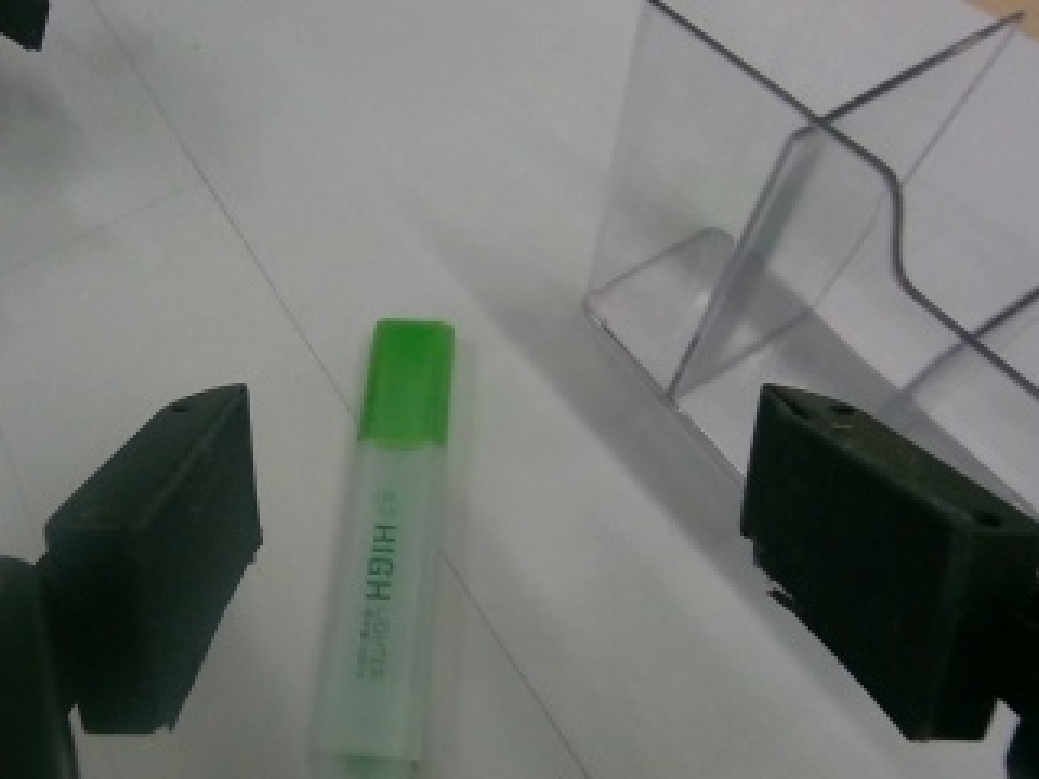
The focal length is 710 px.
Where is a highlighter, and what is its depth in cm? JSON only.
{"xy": [388, 537], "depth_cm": 17.2}
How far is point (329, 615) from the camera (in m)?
0.18
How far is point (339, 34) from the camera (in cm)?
29.3
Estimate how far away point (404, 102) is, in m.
0.27
